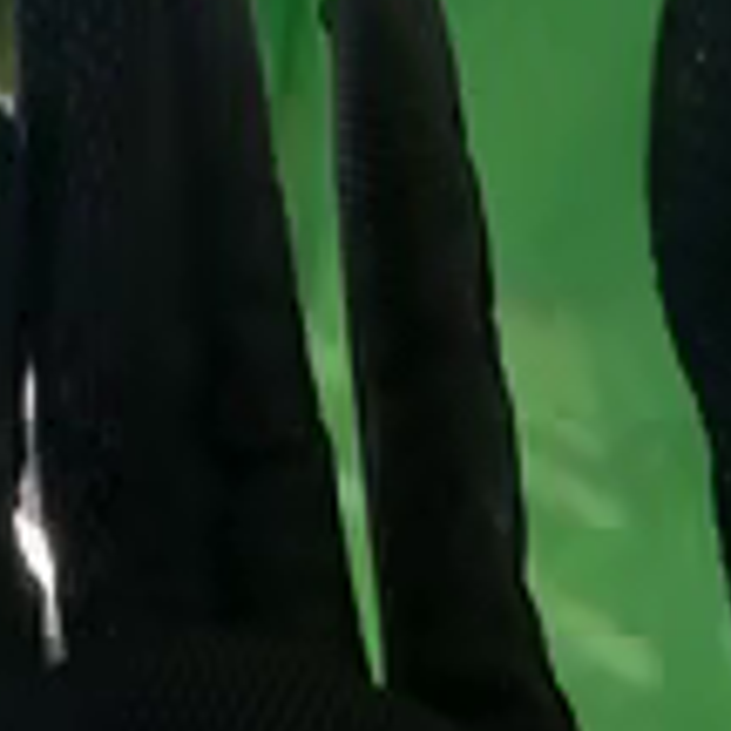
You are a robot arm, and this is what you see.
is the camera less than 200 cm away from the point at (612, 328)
Yes

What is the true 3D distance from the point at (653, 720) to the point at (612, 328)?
30.4 cm

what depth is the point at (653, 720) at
111.6 cm

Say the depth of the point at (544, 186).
108.2 cm

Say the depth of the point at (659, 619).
110.1 cm

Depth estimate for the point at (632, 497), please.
109.4 cm

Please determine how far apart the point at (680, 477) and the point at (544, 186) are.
27.5 cm

